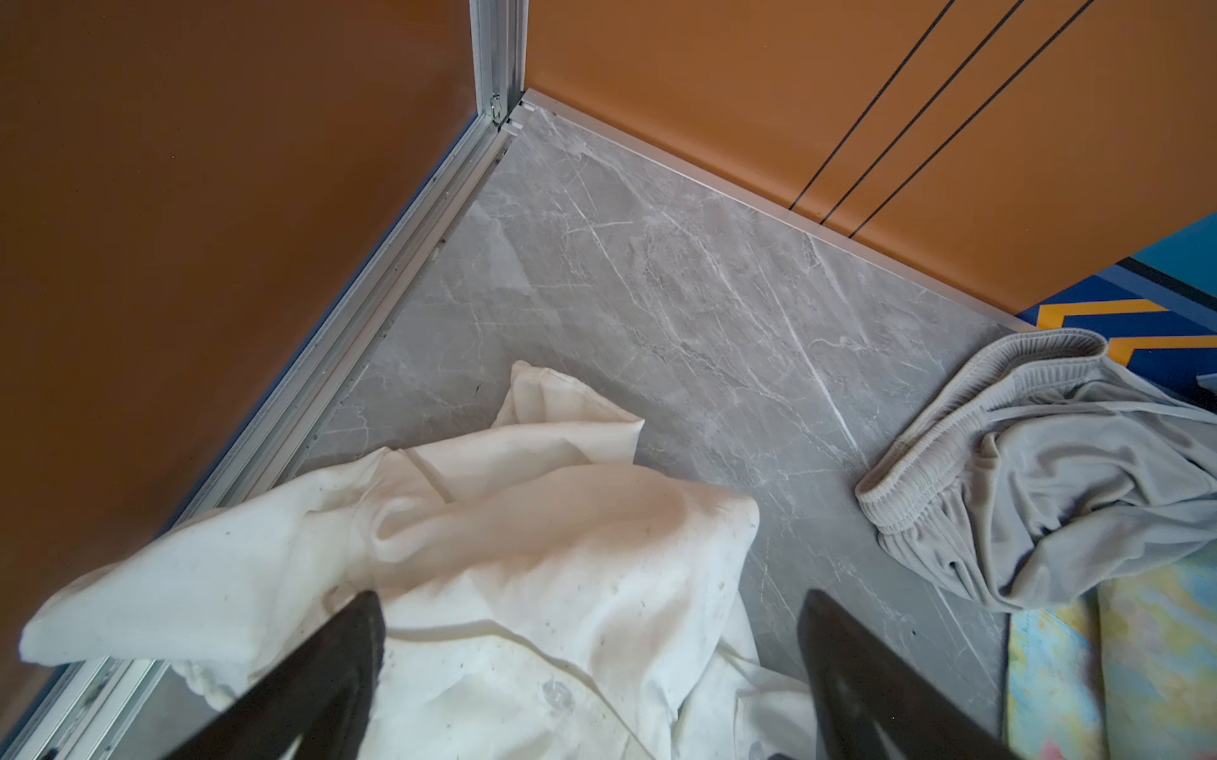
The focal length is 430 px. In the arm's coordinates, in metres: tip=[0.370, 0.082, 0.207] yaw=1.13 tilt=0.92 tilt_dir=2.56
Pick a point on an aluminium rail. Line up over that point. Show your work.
Aluminium rail: at (368, 315)
Going straight down, the gripper lands at: (551, 606)
Error right in the image: about -0.137 m
Error up in the image: about 0.189 m
Image right, in the arm's axes = (cos(yaw), sin(yaw)) = (cos(1.13), sin(1.13)) = (0.427, 0.904)
Image up, in the arm's axes = (-sin(yaw), cos(yaw)) = (-0.904, 0.427)
Move = error right * image right + error up * image up = -0.137 * (0.427, 0.904) + 0.189 * (-0.904, 0.427) = (-0.229, -0.043) m
Target = tip + move = (0.370, 0.082) + (-0.229, -0.043) = (0.141, 0.039) m
Distance to move = sqrt((-0.229)^2 + (-0.043)^2) = 0.233 m
Lined up before the move (within 0.02 m)? 0.233 >= 0.02, so no
